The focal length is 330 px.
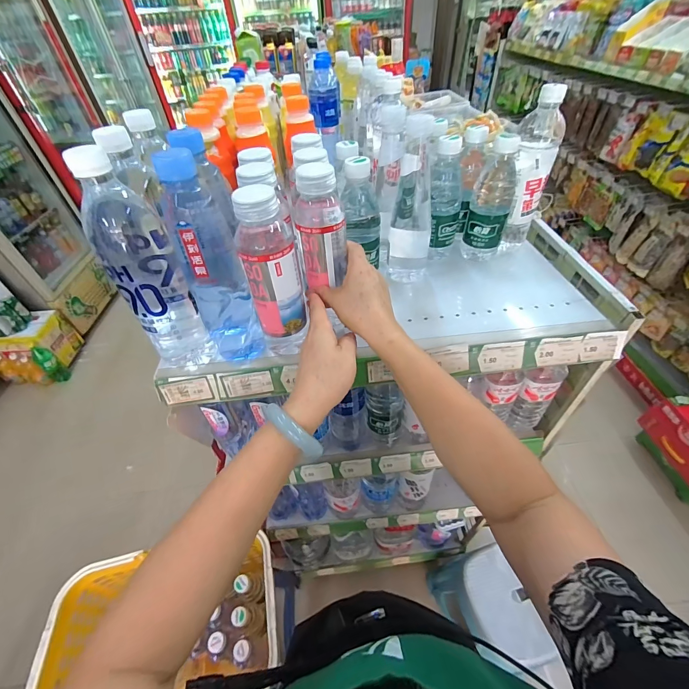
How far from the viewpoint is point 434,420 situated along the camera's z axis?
340mm

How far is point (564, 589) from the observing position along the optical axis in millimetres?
245

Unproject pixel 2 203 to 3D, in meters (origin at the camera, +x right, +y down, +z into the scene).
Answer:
(-1.866, -0.768, 1.815)

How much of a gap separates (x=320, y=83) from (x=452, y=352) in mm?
655

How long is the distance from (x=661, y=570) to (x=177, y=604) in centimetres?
206.2

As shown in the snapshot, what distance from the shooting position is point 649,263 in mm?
1585

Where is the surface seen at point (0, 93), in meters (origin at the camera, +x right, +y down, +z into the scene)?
(-1.820, -1.328, 1.763)

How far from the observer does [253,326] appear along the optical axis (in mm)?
411

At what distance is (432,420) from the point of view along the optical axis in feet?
1.121

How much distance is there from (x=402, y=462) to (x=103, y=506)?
1.743 m

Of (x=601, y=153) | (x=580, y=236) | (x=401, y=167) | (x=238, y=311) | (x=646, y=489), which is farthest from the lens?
(x=580, y=236)

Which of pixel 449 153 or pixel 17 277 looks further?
pixel 17 277

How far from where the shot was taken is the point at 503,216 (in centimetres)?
50.5

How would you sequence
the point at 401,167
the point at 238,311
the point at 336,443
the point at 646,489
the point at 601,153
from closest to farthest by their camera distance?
the point at 238,311, the point at 401,167, the point at 336,443, the point at 646,489, the point at 601,153

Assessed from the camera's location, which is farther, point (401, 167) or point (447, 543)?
point (447, 543)

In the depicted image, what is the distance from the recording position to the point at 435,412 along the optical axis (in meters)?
0.336

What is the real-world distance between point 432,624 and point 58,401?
2.337 meters

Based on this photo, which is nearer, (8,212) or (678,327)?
(678,327)

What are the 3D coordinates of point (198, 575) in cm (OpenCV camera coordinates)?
(-10.8, 17.1, 24.6)

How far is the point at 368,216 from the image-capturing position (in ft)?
1.502

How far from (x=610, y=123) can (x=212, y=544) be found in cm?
247.2

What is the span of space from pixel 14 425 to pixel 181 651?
2331 millimetres

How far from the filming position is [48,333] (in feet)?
6.303
